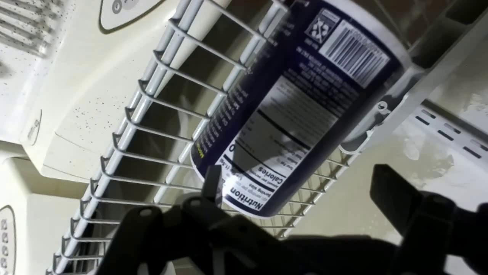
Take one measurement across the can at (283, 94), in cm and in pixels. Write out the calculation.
Physical size ≈ 7.7 cm
Endpoints: (249, 63), (338, 145)
Size in the image = √((338 − 249)² + (145 − 63)²) = 121 px
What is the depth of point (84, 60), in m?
0.390
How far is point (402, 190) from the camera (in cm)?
12.9
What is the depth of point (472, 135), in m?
0.306
